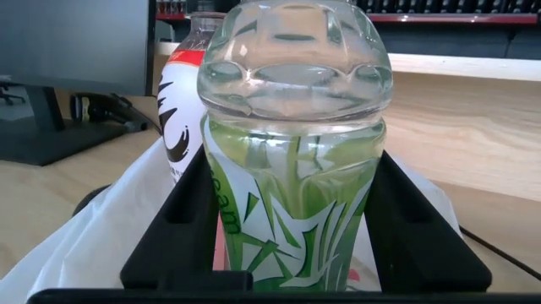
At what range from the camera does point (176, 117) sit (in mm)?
148

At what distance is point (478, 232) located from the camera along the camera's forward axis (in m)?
0.312

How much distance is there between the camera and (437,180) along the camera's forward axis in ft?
1.401

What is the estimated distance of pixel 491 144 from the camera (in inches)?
15.13

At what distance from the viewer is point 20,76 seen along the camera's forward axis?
0.463 meters

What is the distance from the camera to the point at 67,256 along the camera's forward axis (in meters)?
0.159

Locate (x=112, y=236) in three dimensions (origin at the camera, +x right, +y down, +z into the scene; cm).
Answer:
(-9.9, 5.4, 17.5)

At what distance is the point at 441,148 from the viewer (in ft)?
1.350

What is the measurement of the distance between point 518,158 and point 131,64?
0.561m

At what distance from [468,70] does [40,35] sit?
23.60 inches

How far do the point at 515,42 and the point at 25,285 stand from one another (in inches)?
82.56

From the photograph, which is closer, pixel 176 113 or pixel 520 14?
pixel 176 113

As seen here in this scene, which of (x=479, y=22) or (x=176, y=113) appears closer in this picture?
(x=176, y=113)

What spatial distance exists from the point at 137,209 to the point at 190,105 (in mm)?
95

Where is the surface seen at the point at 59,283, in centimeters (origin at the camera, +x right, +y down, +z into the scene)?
(-11.2, 7.1, 14.9)

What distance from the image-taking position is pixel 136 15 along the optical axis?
1.292ft

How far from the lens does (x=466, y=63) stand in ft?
0.921

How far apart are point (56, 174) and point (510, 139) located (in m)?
0.638

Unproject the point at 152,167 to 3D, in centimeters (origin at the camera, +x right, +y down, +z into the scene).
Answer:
(-8.5, 1.1, 20.4)

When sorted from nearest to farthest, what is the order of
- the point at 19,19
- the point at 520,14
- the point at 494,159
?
the point at 494,159 → the point at 19,19 → the point at 520,14

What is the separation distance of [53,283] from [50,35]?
0.446m

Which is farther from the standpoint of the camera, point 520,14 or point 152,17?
point 520,14

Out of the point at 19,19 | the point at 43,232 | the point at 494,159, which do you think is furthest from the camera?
the point at 19,19
